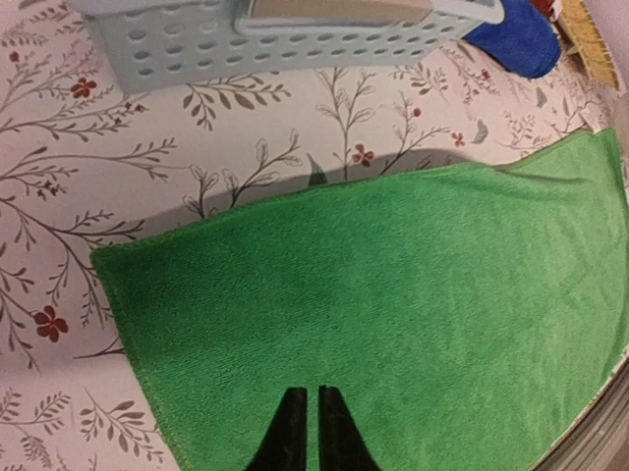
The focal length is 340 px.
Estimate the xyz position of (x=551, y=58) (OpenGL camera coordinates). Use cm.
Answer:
(21.0, 15.1, -21.3)

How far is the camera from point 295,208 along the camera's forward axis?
173 millimetres

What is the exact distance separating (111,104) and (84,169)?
3.8 cm

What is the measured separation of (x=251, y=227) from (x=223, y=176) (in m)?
0.030

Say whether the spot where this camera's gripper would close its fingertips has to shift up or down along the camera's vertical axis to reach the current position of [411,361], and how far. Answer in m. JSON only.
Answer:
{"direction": "down", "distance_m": 0.026}

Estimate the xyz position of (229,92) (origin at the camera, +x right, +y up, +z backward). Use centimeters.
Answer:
(-4.5, 7.7, -17.2)

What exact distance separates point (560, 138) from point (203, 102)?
34.0 cm

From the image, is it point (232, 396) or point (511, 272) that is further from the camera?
point (511, 272)

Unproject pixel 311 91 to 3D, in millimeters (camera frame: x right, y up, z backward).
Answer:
(0, 82, -187)

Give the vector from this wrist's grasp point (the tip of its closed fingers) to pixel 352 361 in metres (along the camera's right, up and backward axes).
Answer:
(0.022, -0.019, -0.077)

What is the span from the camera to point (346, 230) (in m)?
0.180

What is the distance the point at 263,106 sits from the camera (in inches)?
6.94

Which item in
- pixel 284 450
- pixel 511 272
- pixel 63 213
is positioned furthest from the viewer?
pixel 511 272

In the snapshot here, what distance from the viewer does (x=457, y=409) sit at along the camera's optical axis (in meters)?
0.190

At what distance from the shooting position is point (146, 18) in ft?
0.322

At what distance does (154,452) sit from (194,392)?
4.5 cm

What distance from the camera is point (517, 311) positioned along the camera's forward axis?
0.219 m

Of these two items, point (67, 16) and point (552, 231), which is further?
point (552, 231)

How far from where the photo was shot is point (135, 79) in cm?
13.8

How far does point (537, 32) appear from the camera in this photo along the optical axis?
20.3 centimetres

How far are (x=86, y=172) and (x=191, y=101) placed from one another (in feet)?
0.219

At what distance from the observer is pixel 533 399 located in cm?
22.2

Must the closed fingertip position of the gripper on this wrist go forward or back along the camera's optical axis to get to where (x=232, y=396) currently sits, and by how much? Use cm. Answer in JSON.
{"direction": "forward", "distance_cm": 5.6}

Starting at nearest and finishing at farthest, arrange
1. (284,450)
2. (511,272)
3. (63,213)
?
(284,450) < (63,213) < (511,272)

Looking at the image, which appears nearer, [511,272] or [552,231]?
[511,272]

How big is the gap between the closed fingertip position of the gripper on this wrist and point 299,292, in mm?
77

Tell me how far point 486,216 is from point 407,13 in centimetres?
15.1
